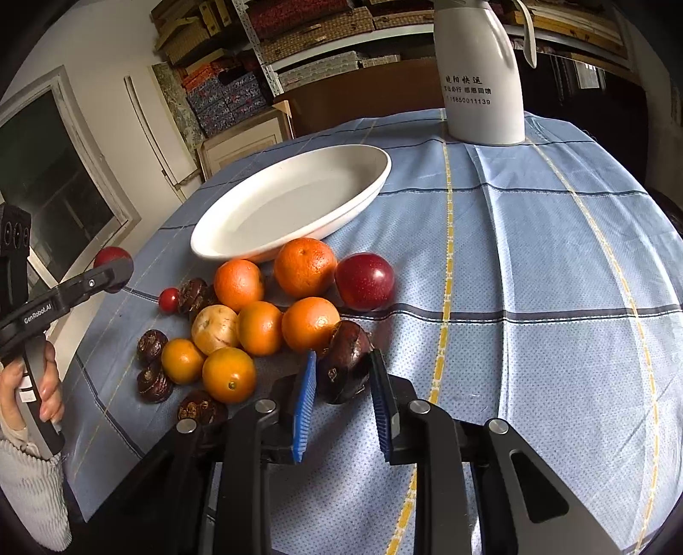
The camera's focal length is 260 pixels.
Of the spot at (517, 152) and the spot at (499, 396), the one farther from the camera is the spot at (517, 152).
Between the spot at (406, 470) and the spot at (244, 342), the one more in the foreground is the spot at (406, 470).
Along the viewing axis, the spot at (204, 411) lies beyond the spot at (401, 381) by 5 cm.
